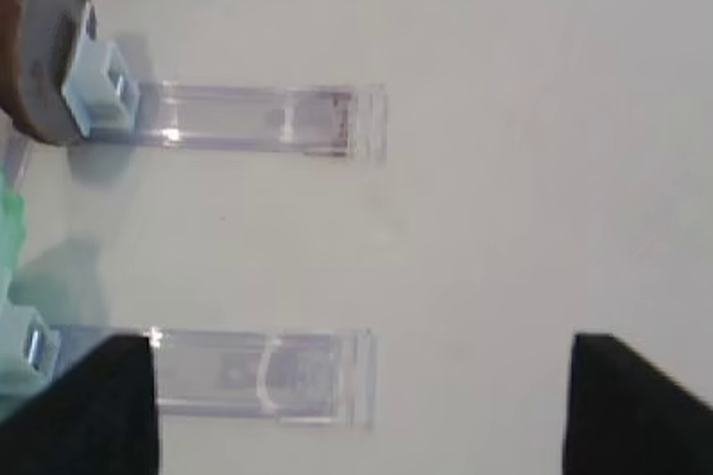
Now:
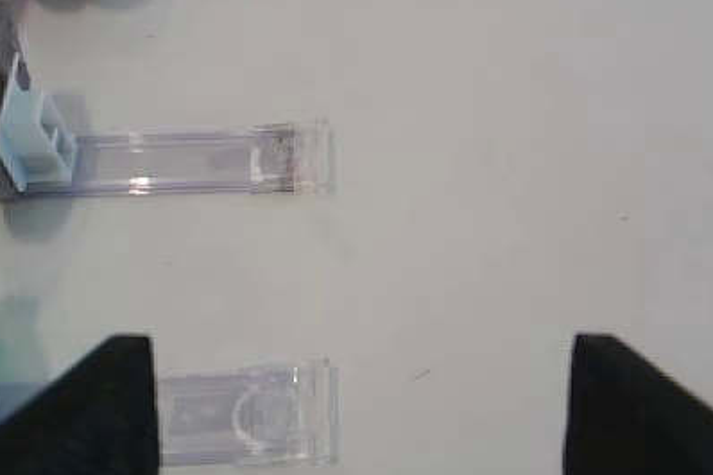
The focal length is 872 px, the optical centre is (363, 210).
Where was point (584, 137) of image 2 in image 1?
[637, 122]
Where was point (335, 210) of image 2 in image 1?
[385, 178]
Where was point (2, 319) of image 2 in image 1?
[64, 261]
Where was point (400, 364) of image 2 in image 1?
[437, 338]
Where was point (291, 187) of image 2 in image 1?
[343, 151]
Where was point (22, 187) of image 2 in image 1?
[86, 132]
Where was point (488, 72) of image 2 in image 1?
[547, 45]
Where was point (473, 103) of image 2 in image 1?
[530, 77]
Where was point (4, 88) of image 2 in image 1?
[74, 38]
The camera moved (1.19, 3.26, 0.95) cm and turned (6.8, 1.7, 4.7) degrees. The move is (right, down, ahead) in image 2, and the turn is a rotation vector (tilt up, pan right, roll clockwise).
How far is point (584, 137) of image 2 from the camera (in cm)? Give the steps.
Match in image 1: (637, 122)
Lens distortion: small
With the camera's turn undone = (637, 122) rotated by (-6.8, -1.7, -4.7) degrees = (603, 205)
Parallax in y = 205 - 137 = 68 px
Pixels from centre = 205 - 210 = -5 px
Depth = (focal length * move down - pixels from centre * move ahead) / parallax = (872 * 3.26 - (-5) * 0.95) / 68 = (2842.72 - (-4.75)) / 68 = 2847.47 / 68 = 41.9 cm
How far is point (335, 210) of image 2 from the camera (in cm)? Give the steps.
Match in image 1: (385, 178)
Lens distortion: small
With the camera's turn undone = (385, 178) rotated by (-6.8, -1.7, -4.7) degrees = (361, 281)
Parallax in y = 281 - 210 = 71 px
Pixels from centre = 281 - 210 = 71 px
Depth = (focal length * move down - pixels from centre * move ahead) / parallax = (872 * 3.26 - 71 * 0.95) / 71 = (2842.72 - 67.45) / 71 = 2775.27 / 71 = 39.1 cm
